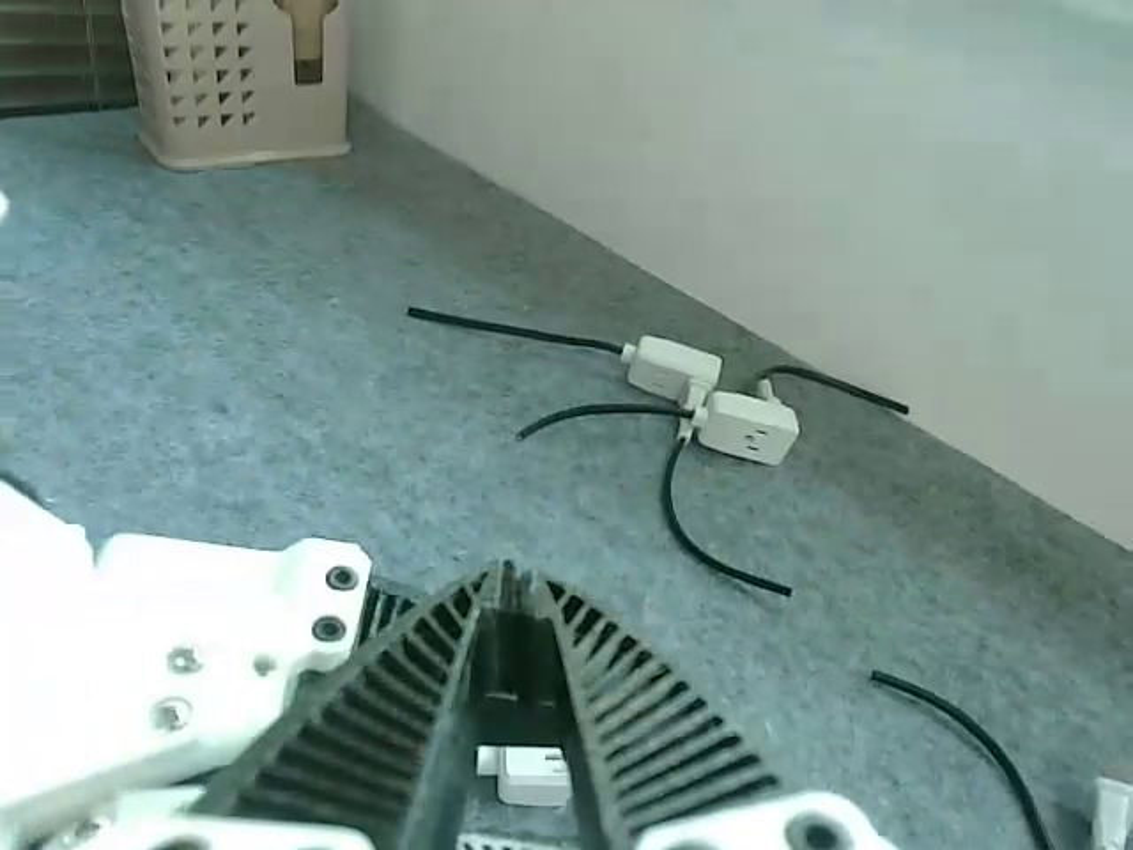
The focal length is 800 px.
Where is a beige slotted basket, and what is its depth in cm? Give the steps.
Location: (239, 71)
Edge pixels: (136, 85), (345, 81)
Apparent size = √((345 - 136)² + (85 - 81)²) = 209 px
Real size ≈ 15.5 cm
Distance from the camera = focal length × real size / apparent size = 800 × 15.5 / 209 = 59.3 cm
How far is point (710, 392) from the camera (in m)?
0.473
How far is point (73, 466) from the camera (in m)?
0.361
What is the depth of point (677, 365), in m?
0.477
